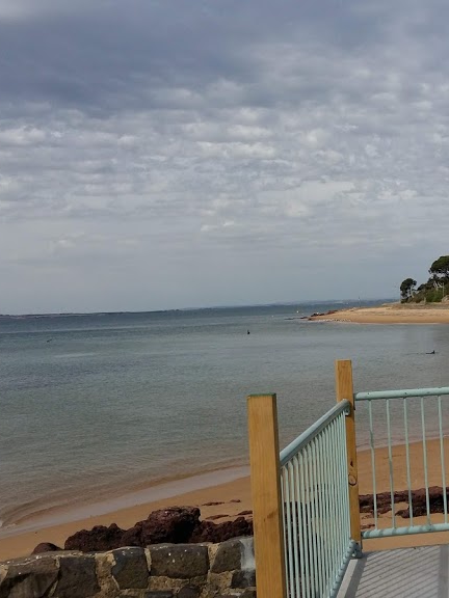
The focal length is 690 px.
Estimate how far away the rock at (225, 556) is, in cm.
534.8
